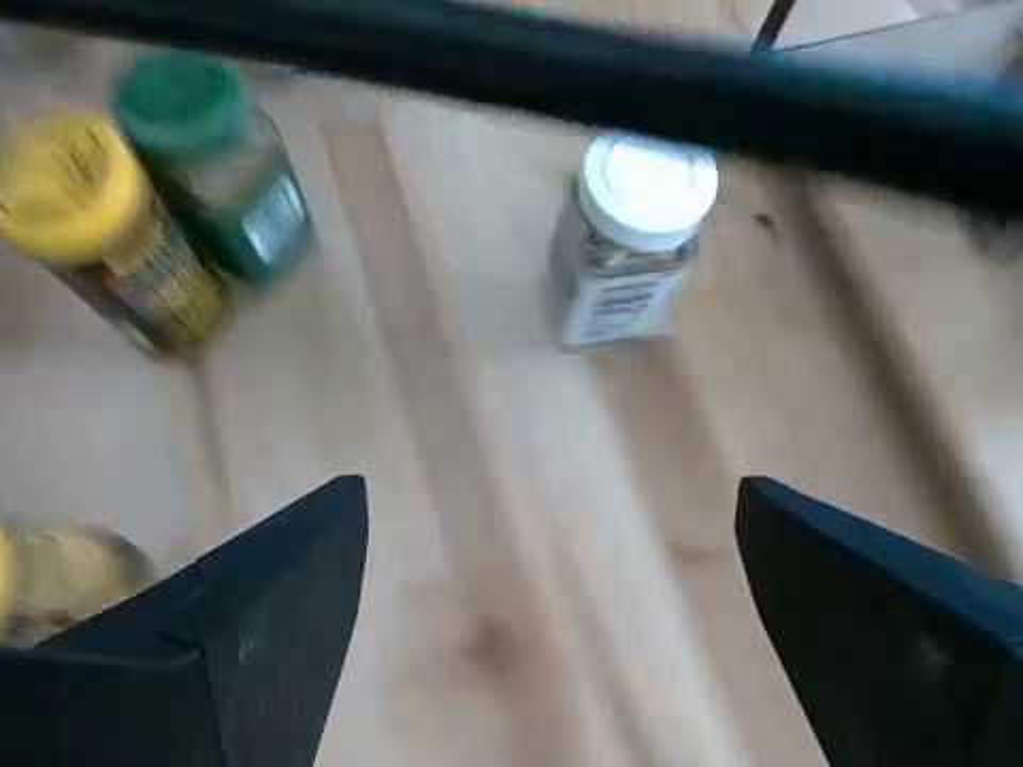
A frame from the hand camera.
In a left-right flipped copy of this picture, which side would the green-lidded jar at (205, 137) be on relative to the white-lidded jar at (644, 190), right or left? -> right
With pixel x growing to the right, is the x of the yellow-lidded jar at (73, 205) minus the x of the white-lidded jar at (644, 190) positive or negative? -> negative
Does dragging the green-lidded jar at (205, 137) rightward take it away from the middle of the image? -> no
